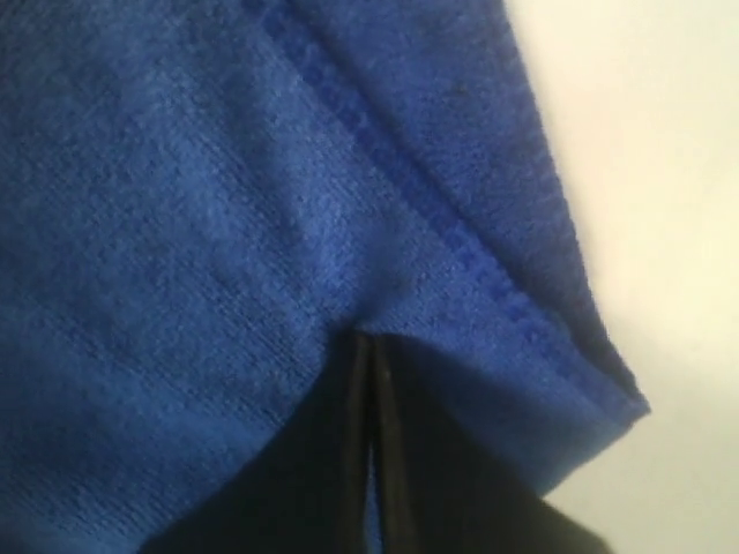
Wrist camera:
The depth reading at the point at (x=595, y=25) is 4.8 inches.
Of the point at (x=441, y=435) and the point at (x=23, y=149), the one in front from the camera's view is the point at (x=441, y=435).
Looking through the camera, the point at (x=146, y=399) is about 4.7 inches away.
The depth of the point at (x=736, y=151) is 5.3 inches.
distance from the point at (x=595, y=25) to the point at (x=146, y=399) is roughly 4.9 inches
